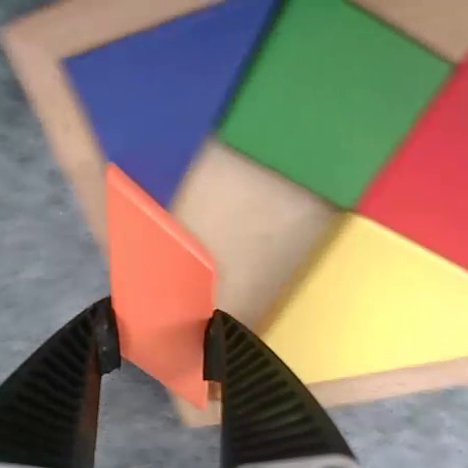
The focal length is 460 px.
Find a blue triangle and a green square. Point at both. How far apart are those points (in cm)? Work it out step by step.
Blue triangle: at (156, 93), depth ≈ 11.0 cm
Green square: at (331, 93), depth ≈ 10.7 cm
Difference across the image ≈ 4.0 cm
Depth difference = 11.0 - 10.7 = 0.3 cm
Total distance = √(difference across the image² + depth difference²) = √(4.0² + 0.3²) = 4.0 cm
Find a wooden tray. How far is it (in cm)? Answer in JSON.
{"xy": [47, 93], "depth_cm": 11.1}
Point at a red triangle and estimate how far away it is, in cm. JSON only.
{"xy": [449, 186], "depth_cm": 11.7}
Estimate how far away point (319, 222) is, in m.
0.127
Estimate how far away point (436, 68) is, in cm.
10.4
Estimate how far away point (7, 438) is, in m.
0.083
